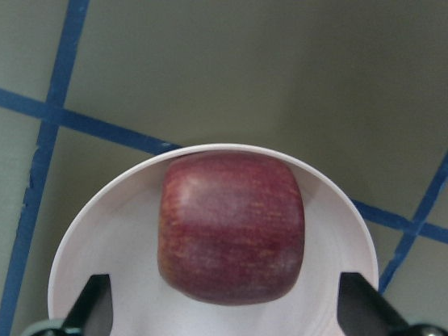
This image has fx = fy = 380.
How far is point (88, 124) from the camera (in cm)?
21.5
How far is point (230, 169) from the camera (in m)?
0.163
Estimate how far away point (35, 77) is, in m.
0.205
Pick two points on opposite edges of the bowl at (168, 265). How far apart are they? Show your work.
Actual size ≈ 18.7 cm
Opposite edges: (52, 265), (376, 265)
Apparent size = 376 − 52 = 324 px
